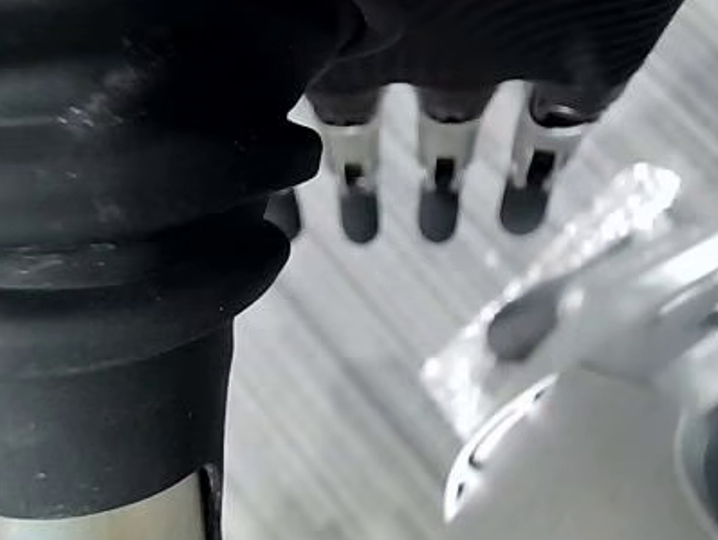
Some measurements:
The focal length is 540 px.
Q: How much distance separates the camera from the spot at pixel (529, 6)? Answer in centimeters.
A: 8.8 cm
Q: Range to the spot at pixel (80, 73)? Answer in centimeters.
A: 5.1 cm
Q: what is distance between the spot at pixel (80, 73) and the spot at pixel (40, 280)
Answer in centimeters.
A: 2.6 cm
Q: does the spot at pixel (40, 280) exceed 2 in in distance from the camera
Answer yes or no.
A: yes
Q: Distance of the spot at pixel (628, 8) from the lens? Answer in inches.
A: 3.6 in
